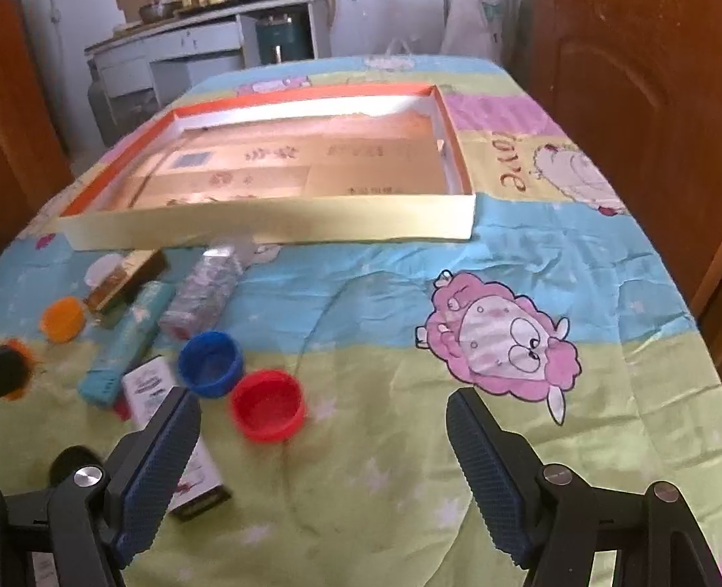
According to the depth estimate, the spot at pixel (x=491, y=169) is 30.2 cm from the camera.
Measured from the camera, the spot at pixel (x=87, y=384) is 16.2 cm away.
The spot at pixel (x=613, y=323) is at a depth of 18.5 cm.
